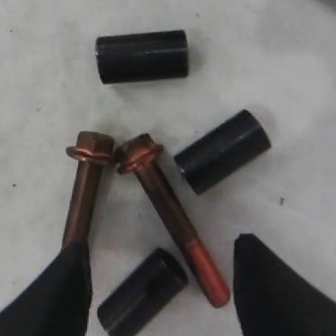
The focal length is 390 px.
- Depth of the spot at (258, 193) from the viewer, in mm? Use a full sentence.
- From the viewpoint of this photo, the spot at (258, 193) is 155 mm away.
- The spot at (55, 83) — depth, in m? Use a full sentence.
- From the viewpoint of this photo, the spot at (55, 83) is 0.147 m away.
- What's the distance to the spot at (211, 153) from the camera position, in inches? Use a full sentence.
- The depth of the spot at (211, 153) is 5.7 in.
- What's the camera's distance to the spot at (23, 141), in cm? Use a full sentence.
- Looking through the camera, the spot at (23, 141) is about 15.0 cm away.
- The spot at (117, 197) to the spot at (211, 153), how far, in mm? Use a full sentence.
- A string stretched from the spot at (117, 197) to the spot at (211, 153) would measure 41 mm.
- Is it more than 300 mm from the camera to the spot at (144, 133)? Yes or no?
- No.
